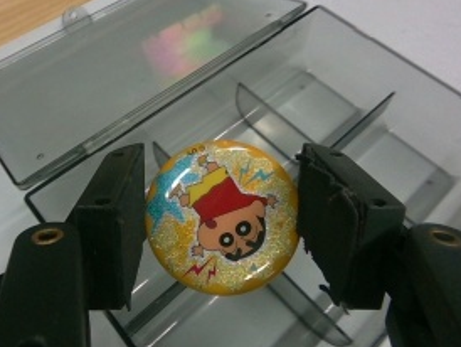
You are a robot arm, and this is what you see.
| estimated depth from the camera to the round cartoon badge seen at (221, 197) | 9.2 cm |
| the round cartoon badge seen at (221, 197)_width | 3.7 cm |
